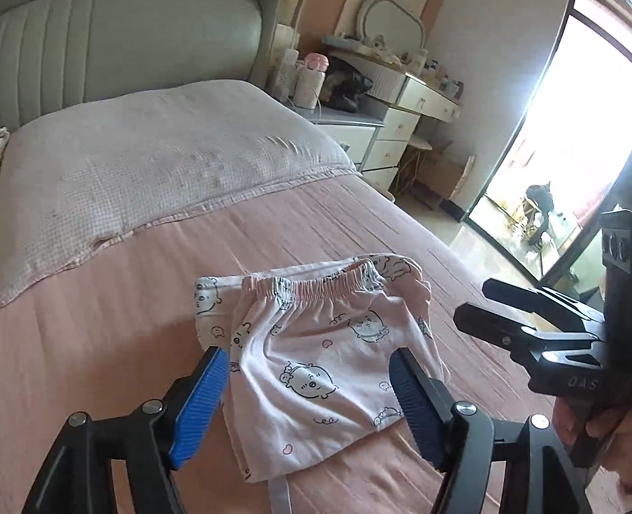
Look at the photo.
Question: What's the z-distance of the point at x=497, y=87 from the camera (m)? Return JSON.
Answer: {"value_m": 1.232}

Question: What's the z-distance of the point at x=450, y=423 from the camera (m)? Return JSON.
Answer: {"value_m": 0.068}

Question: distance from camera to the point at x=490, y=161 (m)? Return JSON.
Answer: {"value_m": 1.495}

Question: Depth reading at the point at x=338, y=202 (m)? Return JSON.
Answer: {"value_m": 0.494}

